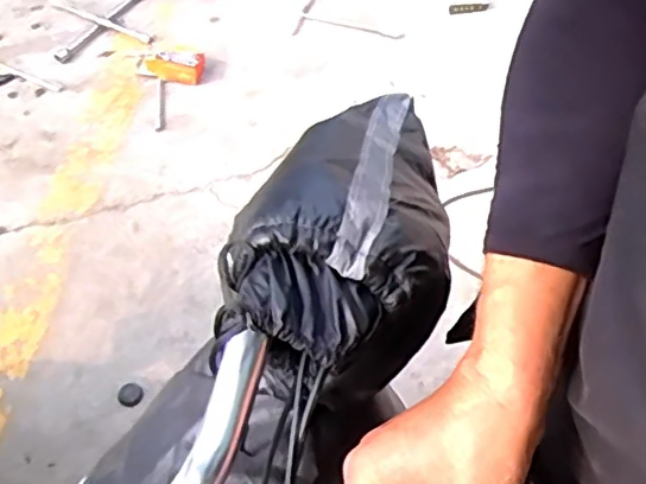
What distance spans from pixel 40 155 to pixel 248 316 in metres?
1.34

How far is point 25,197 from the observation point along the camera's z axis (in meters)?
1.48

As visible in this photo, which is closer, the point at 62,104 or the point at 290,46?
the point at 62,104

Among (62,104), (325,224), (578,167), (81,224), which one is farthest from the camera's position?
(62,104)

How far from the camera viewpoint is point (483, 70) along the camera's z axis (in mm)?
1817

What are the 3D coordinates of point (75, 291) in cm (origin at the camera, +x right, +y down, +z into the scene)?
(-47.9, 9.5, 135.3)

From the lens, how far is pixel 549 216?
32.4cm

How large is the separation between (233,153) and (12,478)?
817 mm

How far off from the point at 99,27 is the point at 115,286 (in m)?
0.74

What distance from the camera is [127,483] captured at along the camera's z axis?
0.53 m

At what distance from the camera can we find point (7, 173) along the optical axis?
1.49 meters

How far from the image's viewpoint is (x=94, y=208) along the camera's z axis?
4.909 ft

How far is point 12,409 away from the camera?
4.122 feet

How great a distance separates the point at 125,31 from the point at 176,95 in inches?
10.11

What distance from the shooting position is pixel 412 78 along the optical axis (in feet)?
5.98

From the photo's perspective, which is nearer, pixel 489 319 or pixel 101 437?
pixel 489 319

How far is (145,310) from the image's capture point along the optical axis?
1400 mm

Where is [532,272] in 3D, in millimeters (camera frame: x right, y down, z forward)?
(98, 14, 322)

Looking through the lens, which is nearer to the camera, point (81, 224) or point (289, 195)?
point (289, 195)

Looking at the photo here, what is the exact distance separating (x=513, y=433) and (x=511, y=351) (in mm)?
36

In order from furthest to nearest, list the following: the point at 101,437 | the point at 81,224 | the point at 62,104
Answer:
the point at 62,104, the point at 81,224, the point at 101,437

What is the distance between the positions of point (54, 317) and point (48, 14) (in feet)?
2.77

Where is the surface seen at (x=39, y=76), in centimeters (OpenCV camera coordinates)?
(-66.8, -39.1, 165.2)
